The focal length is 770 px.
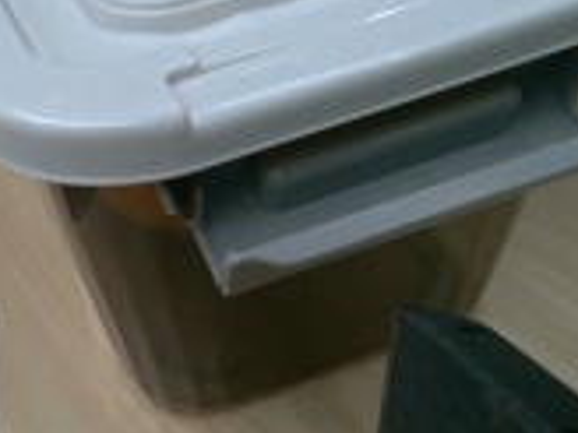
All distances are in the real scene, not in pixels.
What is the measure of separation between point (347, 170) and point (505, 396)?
0.09 metres

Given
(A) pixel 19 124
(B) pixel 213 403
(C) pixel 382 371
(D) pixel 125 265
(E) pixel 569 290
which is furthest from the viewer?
(E) pixel 569 290

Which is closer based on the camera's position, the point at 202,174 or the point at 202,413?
the point at 202,174

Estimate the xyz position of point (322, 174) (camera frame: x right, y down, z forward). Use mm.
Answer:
(6, -8, 164)

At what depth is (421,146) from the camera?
0.17 meters

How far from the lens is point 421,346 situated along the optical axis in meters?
0.10

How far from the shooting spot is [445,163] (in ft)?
0.58

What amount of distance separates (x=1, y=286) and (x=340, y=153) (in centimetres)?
17.8

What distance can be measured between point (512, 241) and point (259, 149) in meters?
0.17

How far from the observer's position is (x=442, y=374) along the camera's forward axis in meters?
0.09

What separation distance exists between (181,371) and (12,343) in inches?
3.32

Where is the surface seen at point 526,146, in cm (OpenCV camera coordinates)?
(4.9, -1.4, 18.3)

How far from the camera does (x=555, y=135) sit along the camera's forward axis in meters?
0.18

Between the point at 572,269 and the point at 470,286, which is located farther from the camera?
the point at 572,269

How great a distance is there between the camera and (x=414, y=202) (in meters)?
0.16

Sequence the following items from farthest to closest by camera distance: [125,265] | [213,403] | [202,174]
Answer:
[213,403], [125,265], [202,174]

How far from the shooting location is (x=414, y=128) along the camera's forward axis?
171 millimetres

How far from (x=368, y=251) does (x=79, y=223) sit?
0.08 m

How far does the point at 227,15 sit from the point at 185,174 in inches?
1.55

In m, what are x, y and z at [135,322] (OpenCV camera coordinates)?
(-0.041, 0.028, 0.203)

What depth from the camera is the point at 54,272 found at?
0.962 ft

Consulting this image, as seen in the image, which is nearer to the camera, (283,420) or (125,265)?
(125,265)

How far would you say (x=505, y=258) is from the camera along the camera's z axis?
0.30 m
